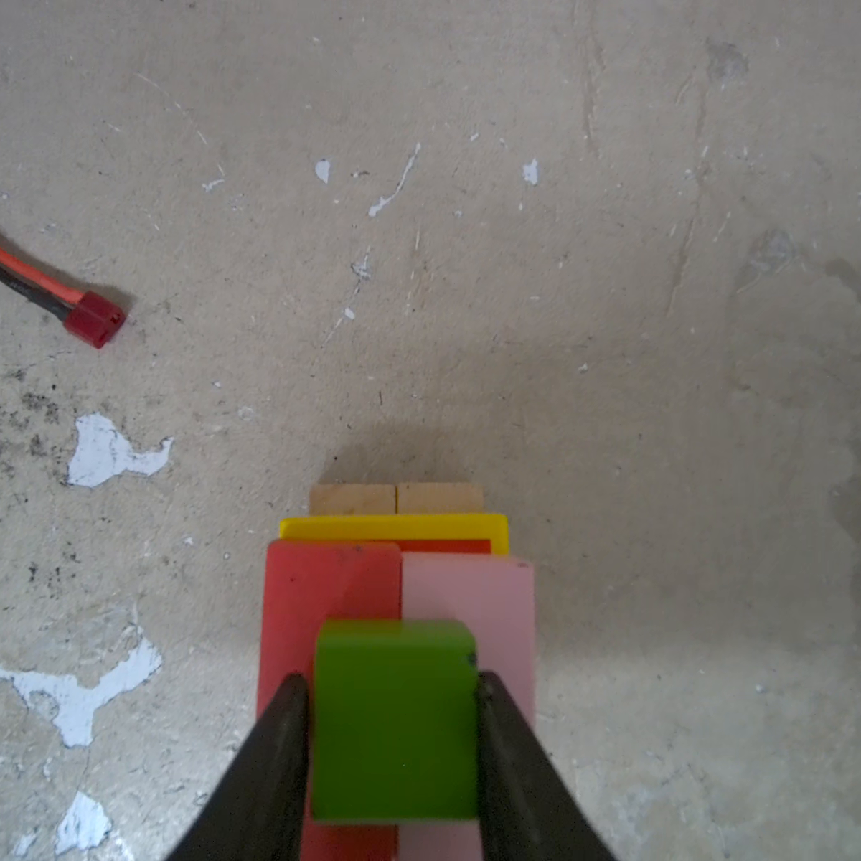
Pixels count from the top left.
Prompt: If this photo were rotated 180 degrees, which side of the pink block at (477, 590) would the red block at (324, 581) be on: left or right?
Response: Right.

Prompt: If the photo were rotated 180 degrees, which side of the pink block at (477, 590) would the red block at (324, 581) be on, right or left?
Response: Right.

